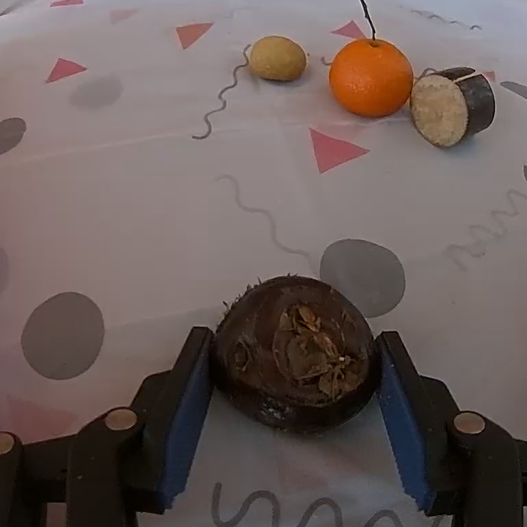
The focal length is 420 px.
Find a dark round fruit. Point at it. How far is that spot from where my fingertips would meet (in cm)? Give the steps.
Where the fingertips would meet: pixel (291, 339), depth ≈ 13.1 cm
Dark round fruit: pixel (294, 360), depth ≈ 10.3 cm
Ahead = object depth - fingertip depth = 10.3 - 13.1 = -2.8 cm
Right of the fingertips ≈ 0.1 cm
Down from the fingertips ≈ -0.2 cm
Total distance = √(ahead² + right² + down²) = √((-2.8)² + 0.1² + (-0.2)²) = 2.8 cm
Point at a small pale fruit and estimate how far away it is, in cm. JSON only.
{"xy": [279, 58], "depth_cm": 20.3}
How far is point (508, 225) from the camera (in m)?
0.16
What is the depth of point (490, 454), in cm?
6.4
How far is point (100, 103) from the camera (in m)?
0.19
